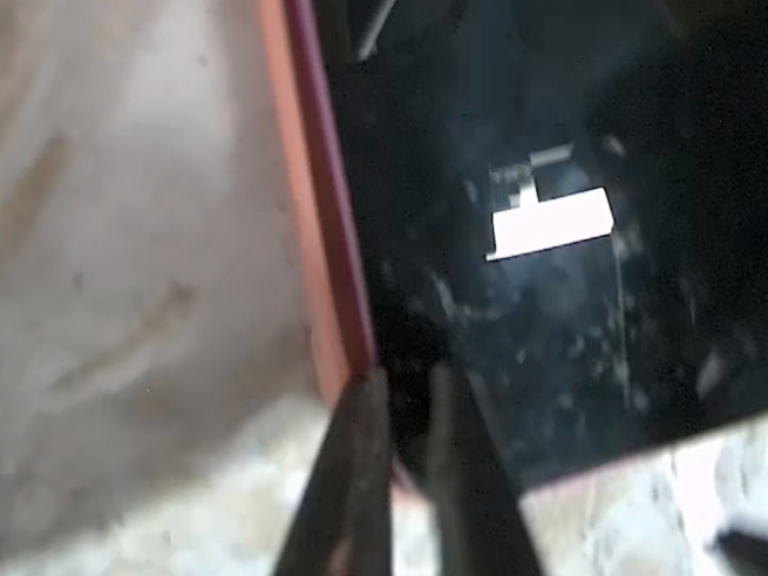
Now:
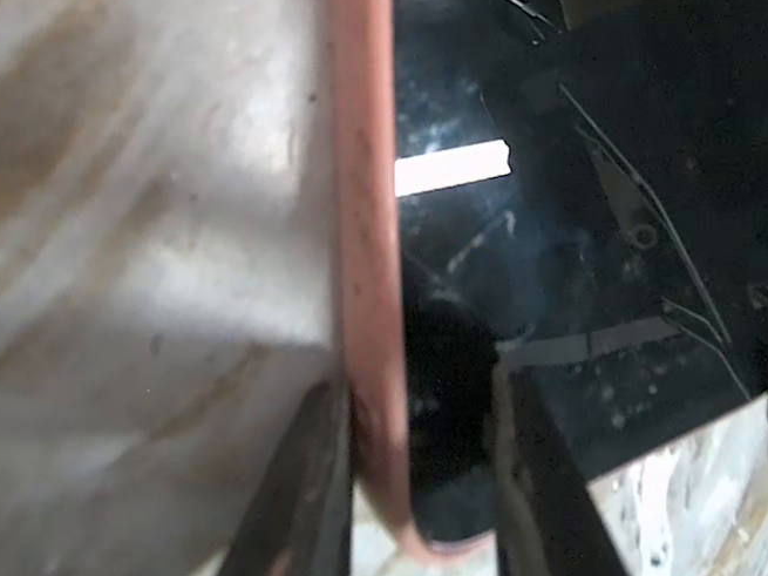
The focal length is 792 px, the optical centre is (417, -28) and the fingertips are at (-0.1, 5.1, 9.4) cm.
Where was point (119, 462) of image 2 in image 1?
[59, 383]
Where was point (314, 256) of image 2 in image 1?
[228, 206]
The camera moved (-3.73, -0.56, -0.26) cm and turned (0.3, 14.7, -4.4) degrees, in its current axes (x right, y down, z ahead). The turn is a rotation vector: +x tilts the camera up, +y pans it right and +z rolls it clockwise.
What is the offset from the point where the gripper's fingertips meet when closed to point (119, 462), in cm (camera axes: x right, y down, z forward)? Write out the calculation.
Same point in image 1: (59, 383)
Lens distortion: small
Without the rotation = (59, 383) rotated by (-0.3, -14.7, 4.4) degrees = (-266, 420)
Shift in x = -266 - 119 = -385 px
Pixels from centre = -266 - 417 = -683 px
Depth = (focal length * move right - pixels from centre * move ahead) / shift = (792 * (-3.73) - (-683) * (-0.26)) / (-385) = (-2954.16 - 177.58) / (-385) = -3131.74 / (-385) = 8.1 cm
Right of the camera: about -3.1 cm
Down from the camera: about 4.7 cm
Offset = (right, down, depth) - fingertips = (-3.1, 4.7, 8.1) - (-0.1, 5.1, 9.4) = (-3.0, -0.4, -1.3) cm
Would closing now pinch that exact spot? maybe
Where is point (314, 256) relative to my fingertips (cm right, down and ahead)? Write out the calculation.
Same point in image 1: (228, 206)
Lens distortion: small
Without the rotation = (228, 206) rotated by (-0.3, -14.7, 4.4) degrees = (-27, 210)
Shift in x = -27 - 314 = -341 px
Pixels from centre = -27 - 417 = -444 px
Depth = (focal length * move right - pixels from centre * move ahead) / shift = (792 * (-3.73) - (-444) * (-0.26)) / (-341) = (-2954.16 - 115.44) / (-341) = -3069.6 / (-341) = 9.0 cm
Right of the camera: about -1.2 cm
Down from the camera: about 3.0 cm
Offset = (right, down, depth) - fingertips = (-1.2, 3.0, 9.0) - (-0.1, 5.1, 9.4) = (-1.1, -2.1, -0.4) cm
Would closing now pinch that exact spot? no
